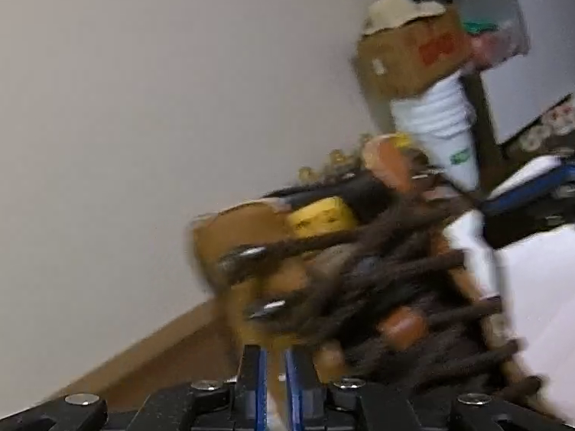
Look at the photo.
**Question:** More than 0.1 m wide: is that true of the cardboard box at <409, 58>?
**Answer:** yes

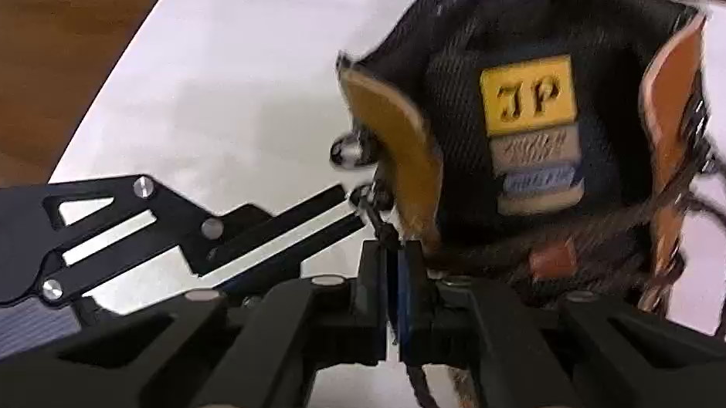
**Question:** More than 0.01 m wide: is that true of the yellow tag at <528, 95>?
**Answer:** yes

